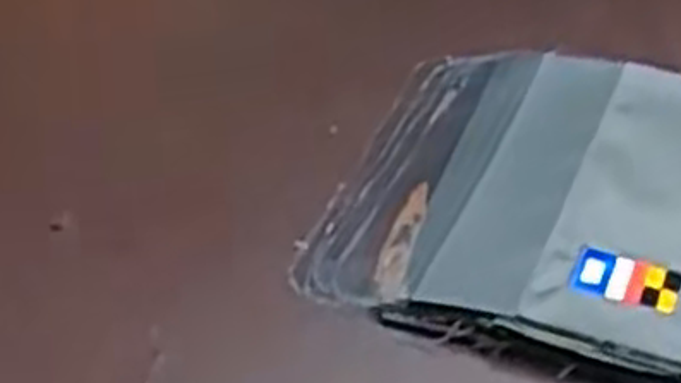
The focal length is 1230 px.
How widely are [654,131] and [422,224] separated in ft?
0.456

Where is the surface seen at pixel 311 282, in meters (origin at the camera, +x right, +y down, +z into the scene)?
(-0.013, 0.042, 0.580)

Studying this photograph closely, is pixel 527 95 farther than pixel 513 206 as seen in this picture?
Yes

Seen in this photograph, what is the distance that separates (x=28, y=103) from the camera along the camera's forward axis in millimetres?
1262

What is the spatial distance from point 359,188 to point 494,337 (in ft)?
0.436

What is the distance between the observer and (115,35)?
124.4cm

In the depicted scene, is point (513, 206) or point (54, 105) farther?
point (54, 105)

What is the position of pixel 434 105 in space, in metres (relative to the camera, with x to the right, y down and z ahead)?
(0.053, -0.048, 0.694)

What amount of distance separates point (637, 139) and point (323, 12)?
0.724m

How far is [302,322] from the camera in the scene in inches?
22.30

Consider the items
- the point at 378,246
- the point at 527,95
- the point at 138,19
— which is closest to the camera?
the point at 378,246

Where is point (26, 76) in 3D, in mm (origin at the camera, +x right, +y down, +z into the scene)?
(-306, -113, 1243)

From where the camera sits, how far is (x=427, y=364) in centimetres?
53.5

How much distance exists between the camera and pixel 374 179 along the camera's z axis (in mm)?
639

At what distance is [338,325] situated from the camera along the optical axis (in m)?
0.560

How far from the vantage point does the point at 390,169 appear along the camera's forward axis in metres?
0.643

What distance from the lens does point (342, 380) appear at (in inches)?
20.78

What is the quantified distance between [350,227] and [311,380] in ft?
0.331

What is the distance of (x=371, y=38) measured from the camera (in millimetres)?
1290

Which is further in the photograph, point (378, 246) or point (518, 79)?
point (518, 79)

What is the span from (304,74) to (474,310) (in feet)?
2.774

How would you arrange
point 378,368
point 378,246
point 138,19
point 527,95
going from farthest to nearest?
point 138,19
point 527,95
point 378,246
point 378,368
